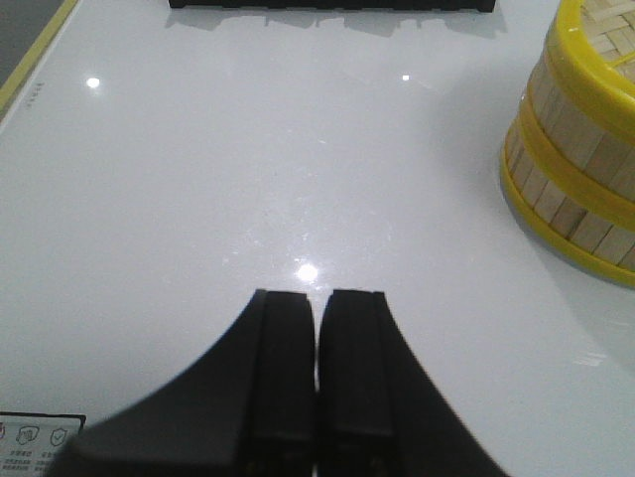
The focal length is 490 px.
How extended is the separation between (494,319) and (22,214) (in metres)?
0.390

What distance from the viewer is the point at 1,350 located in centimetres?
34.1

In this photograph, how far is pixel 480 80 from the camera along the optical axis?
1.703ft

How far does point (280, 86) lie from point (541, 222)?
0.290 m

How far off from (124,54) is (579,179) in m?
0.484

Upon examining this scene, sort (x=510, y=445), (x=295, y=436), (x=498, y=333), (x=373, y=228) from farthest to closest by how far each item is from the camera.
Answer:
(x=373, y=228)
(x=498, y=333)
(x=510, y=445)
(x=295, y=436)

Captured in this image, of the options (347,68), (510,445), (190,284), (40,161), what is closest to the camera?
(510,445)

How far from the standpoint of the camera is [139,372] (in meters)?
0.329

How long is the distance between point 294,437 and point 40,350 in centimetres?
33.4

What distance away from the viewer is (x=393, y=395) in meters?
0.080

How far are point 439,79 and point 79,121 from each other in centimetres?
37.1

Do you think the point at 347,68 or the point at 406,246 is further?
the point at 347,68

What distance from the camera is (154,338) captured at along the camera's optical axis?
13.55 inches

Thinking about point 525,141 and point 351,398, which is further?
point 525,141

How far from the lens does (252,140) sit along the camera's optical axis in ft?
1.531

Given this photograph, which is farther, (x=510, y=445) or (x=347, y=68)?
(x=347, y=68)

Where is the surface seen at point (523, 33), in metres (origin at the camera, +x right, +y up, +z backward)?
(0.239, 0.213, -0.572)

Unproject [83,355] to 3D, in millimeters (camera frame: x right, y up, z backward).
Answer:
(-161, -95, -337)

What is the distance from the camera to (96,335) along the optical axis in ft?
1.137

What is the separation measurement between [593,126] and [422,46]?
292 mm

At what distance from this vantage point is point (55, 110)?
49.9cm

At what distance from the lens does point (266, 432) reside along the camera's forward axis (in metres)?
0.073

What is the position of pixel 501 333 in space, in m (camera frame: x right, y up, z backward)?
(0.128, -0.082, -0.343)
